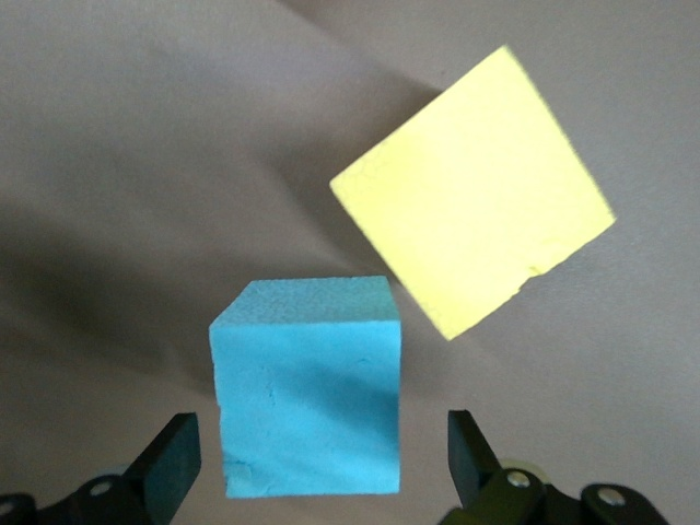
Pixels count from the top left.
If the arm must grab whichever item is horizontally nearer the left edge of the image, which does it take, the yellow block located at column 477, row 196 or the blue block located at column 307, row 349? the blue block
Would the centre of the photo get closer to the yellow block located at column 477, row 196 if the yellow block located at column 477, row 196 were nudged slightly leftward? yes
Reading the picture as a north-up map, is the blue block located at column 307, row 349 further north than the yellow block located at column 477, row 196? no
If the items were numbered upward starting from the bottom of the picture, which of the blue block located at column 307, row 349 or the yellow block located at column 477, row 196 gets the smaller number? the blue block
